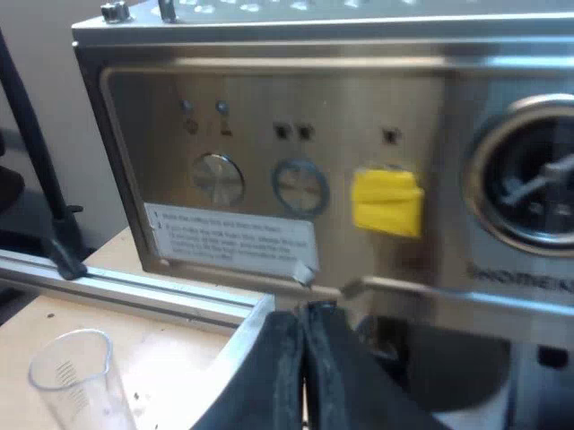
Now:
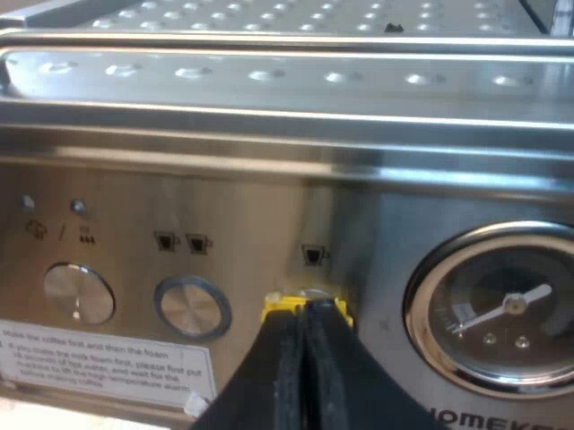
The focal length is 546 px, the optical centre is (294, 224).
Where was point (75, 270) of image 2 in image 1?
[217, 159]
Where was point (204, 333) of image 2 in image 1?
[309, 209]
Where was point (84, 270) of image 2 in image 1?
[223, 158]
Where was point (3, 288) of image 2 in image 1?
[164, 177]
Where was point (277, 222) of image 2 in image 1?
[365, 109]
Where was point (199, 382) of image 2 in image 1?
[304, 252]
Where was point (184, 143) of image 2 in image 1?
[297, 49]
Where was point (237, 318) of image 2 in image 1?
[334, 195]
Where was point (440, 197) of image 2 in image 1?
[494, 79]
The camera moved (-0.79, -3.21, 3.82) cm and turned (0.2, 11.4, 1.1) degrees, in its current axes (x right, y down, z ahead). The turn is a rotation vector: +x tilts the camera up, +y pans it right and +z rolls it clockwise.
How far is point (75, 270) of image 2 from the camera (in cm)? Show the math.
Match in image 1: (217, 159)
Lens distortion: small
Without the rotation = (217, 159) rotated by (-0.2, -11.4, -1.1) degrees = (100, 160)
Shift in y = 160 − 270 = -110 px
Pixels from centre = 160 − 224 = -64 px
Depth = (focal length × move down − pixels from centre × move ahead) / shift = (546 × (-3.21) − (-64) × 3.82) / (-110) = (-1752.66 − (-244.48)) / (-110) = -1508.18 / (-110) = 13.7 cm
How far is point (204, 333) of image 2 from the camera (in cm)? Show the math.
Match in image 1: (309, 209)
Lens distortion: small
Without the rotation = (309, 209) rotated by (-0.2, -11.4, -1.1) degrees = (199, 211)
Shift in y = 211 − 333 = -122 px
Pixels from centre = 211 − 224 = -13 px
Depth = (focal length × move down − pixels from centre × move ahead) / shift = (546 × (-3.21) − (-13) × 3.82) / (-122) = (-1752.66 − (-49.66)) / (-122) = -1703 / (-122) = 14.0 cm
